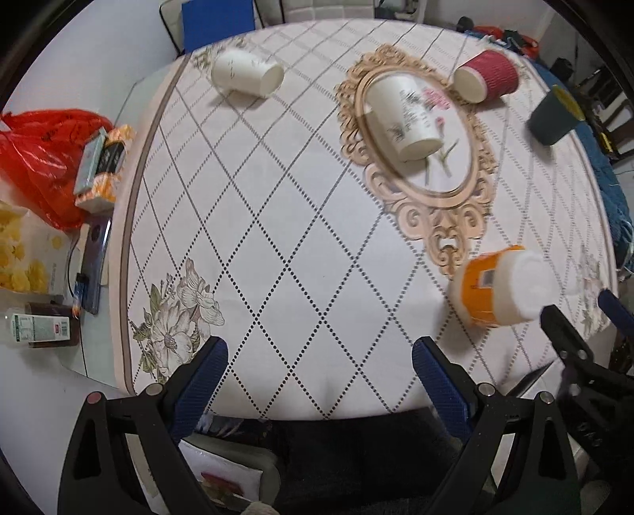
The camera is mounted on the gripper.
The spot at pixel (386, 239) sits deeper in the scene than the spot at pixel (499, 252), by 78 mm.
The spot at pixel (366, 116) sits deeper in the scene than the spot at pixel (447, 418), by 199 mm.
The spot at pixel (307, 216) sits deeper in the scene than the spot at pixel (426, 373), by 162 mm.
